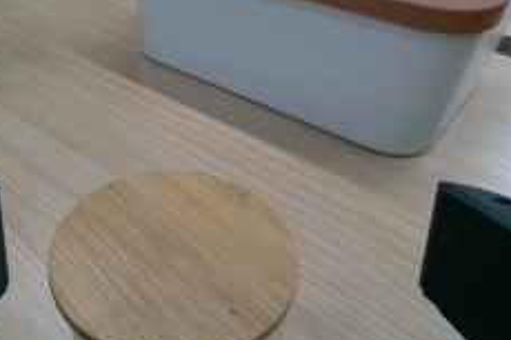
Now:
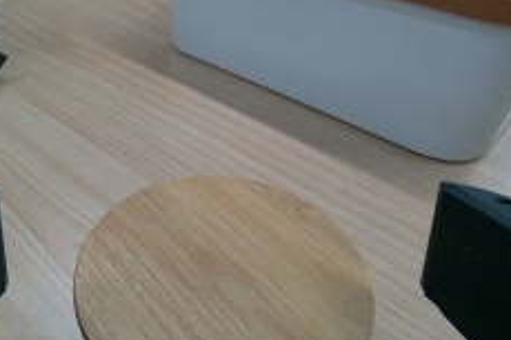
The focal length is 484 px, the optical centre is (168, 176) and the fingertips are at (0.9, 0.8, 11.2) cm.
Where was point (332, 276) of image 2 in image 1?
[265, 249]
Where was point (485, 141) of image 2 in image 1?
[428, 136]
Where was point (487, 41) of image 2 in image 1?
[422, 46]
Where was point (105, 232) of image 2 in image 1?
[75, 220]
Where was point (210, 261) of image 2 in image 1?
[164, 241]
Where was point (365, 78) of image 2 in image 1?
[320, 82]
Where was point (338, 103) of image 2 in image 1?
[299, 105]
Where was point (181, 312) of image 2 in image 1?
[137, 281]
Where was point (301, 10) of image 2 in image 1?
[259, 20]
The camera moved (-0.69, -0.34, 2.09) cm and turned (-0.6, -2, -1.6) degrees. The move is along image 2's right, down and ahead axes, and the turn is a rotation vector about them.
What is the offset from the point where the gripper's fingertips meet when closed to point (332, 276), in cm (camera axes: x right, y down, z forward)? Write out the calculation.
Match in image 1: (265, 249)
Lens distortion: small
With the camera's turn undone = (265, 249) rotated by (0.6, 2, 1.6) degrees = (281, 247)
Parallax in x = 281 - 332 = -51 px
Pixels from centre = 281 - 168 = 113 px
Depth = (focal length × move right - pixels from centre × move ahead) / parallax = (484 × (-0.69) - 113 × 2.09) / (-51) = (-333.96 - 236.17) / (-51) = -570.13 / (-51) = 11.2 cm
Right of the camera = (x - centre x) × depth / focal length = (332 - 168) × 11.2 / 484 = 3.8 cm
Down from the camera = (y - centre y) × depth / focal length = (276 - 176) × 11.2 / 484 = 2.3 cm
Offset = (right, down, depth) - fingertips = (3.8, 2.3, 11.2) - (0.9, 0.8, 11.2) = (2.9, 1.5, 0.0) cm
Between the fingers? maybe
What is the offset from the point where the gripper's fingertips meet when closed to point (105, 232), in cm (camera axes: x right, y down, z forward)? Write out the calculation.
Match in image 1: (75, 220)
Lens distortion: small
With the camera's turn undone = (75, 220) rotated by (0.6, 2, 1.6) degrees = (91, 212)
Parallax in y = 212 - 232 = -20 px
Pixels from centre = 212 - 176 = 36 px
Depth = (focal length × move down - pixels from centre × move ahead) / parallax = (484 × (-0.34) - 36 × 2.09) / (-20) = (-164.56 - 75.24) / (-20) = -239.8 / (-20) = 12.0 cm
Right of the camera = (x - centre x) × depth / focal length = (105 - 168) × 12.0 / 484 = -1.6 cm
Down from the camera = (y - centre y) × depth / focal length = (232 - 176) × 12.0 / 484 = 1.4 cm
Offset = (right, down, depth) - fingertips = (-1.6, 1.4, 12.0) - (0.9, 0.8, 11.2) = (-2.5, 0.6, 0.8) cm
Between the fingers? maybe
